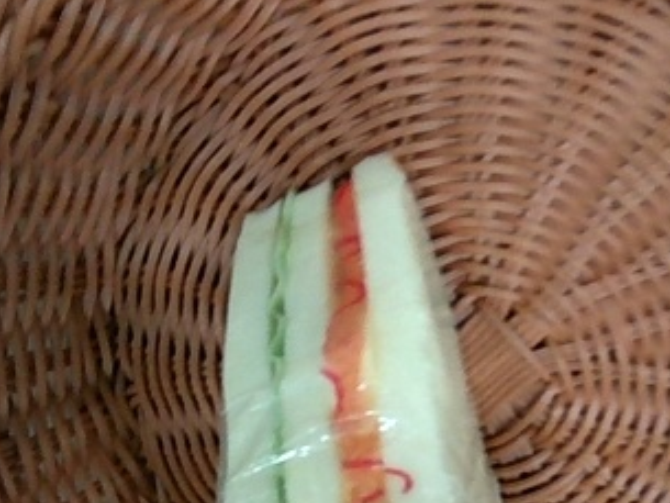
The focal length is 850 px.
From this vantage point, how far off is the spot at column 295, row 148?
24.3 cm
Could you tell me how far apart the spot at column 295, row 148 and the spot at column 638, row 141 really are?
9.3 cm
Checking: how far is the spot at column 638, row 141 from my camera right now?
21.7 cm
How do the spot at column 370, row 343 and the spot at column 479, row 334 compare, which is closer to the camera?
The spot at column 370, row 343
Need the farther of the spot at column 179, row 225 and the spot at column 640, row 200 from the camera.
The spot at column 179, row 225
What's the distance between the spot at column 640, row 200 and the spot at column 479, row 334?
5.7 cm
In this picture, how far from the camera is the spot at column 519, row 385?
23.2 cm
